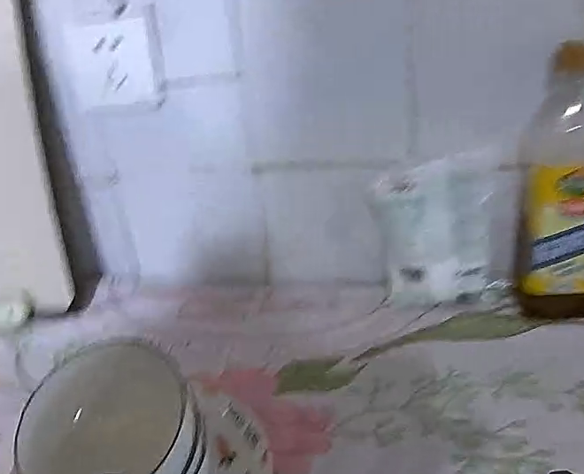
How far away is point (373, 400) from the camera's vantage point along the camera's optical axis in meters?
0.52

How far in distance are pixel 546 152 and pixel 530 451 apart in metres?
0.25

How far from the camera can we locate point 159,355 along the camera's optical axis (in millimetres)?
416

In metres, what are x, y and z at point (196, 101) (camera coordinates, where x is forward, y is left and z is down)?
(0.604, 0.089, -0.128)

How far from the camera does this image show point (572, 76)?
499 mm

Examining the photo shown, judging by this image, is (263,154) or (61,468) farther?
(263,154)

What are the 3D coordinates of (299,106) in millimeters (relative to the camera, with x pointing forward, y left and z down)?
(594, -6, -120)

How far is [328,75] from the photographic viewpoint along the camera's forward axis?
57.4cm

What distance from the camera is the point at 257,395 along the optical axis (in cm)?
54.1

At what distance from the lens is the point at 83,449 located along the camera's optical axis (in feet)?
1.28

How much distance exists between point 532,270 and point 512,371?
0.10 metres

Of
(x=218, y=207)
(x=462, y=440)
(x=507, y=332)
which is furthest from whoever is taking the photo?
(x=218, y=207)

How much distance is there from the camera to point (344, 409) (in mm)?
519

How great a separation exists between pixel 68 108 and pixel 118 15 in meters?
0.11

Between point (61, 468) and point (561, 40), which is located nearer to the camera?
point (61, 468)

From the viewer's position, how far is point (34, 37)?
58.0cm

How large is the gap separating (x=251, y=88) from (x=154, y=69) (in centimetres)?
9.3

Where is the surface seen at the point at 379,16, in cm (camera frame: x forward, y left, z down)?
(54.0, -7.2, -19.1)

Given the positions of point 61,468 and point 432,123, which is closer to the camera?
point 61,468

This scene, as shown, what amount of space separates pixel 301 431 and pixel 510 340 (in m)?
0.21

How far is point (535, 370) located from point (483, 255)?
121 mm

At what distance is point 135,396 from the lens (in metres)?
0.40

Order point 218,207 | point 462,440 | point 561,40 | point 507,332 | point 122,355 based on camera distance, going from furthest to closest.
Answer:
point 218,207, point 507,332, point 561,40, point 462,440, point 122,355
